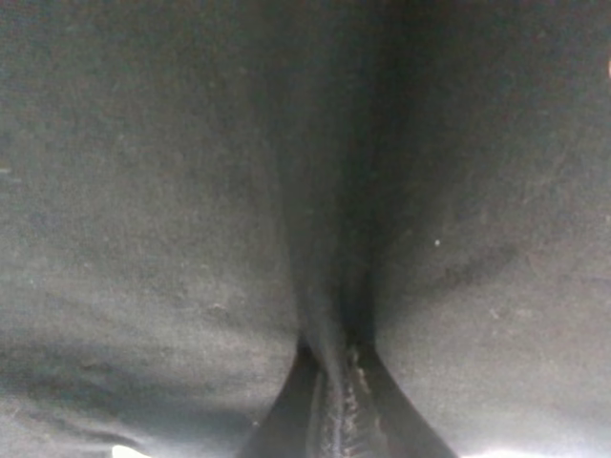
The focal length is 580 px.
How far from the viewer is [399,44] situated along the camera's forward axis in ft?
0.312

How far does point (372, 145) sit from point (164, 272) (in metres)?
0.055

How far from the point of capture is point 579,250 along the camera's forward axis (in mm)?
122

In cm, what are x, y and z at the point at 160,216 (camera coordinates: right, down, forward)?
(-3.1, -0.3, 11.9)

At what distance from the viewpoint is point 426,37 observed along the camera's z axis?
0.094 m

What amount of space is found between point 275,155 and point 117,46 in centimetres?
3.2

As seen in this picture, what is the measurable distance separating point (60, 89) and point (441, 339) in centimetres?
9.8

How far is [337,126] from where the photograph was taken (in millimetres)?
105

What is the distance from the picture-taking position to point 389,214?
0.116 meters

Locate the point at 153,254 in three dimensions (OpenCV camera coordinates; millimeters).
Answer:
(-34, 5, 125)

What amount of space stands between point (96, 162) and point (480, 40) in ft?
0.238

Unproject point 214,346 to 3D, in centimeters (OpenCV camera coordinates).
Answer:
(-2.4, 2.8, 14.4)

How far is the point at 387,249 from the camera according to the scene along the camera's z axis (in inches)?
4.80

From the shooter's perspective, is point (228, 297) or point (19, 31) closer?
point (19, 31)

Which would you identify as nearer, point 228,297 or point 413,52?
point 413,52

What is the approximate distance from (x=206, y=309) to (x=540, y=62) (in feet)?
0.284

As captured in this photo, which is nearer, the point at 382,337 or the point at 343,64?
the point at 343,64

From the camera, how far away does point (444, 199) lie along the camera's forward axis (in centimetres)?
11.4

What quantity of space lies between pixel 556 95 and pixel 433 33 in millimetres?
25

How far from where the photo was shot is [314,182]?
11.2 cm

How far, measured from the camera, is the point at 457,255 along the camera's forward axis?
0.123 m
